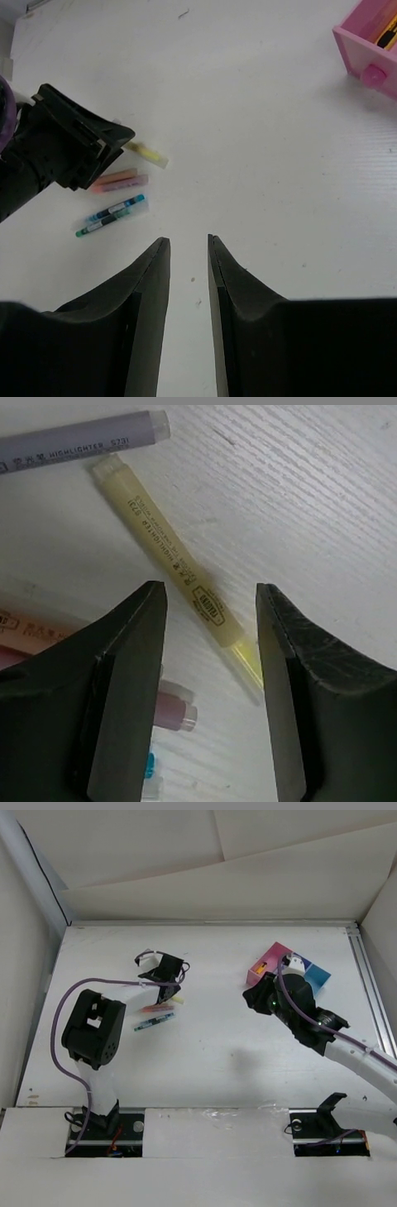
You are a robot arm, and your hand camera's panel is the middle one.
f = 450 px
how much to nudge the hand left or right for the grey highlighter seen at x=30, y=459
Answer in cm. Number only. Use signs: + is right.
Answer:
-5.6
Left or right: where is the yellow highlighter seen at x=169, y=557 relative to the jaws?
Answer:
left
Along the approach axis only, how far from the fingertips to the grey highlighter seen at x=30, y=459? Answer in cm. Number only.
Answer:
2.8
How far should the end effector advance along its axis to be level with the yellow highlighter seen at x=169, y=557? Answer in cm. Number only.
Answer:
1.4
